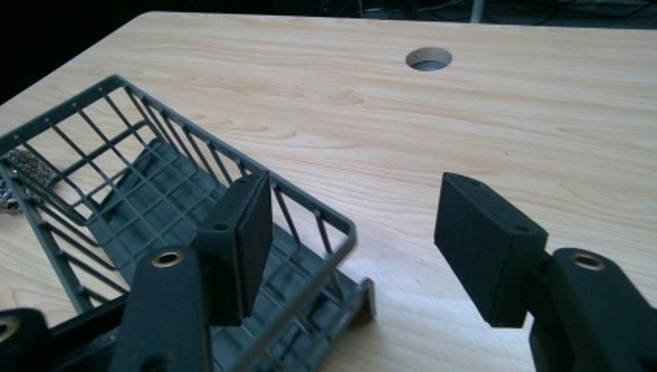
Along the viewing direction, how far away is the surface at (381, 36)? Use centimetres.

About 42.0 centimetres

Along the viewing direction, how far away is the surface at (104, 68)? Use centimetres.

About 48.7 centimetres

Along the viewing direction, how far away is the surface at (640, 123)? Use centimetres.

About 26.6 centimetres

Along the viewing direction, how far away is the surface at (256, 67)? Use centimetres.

About 42.1 centimetres

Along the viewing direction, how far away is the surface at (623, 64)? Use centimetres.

About 31.6 centimetres

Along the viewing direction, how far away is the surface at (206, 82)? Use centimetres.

About 41.5 centimetres

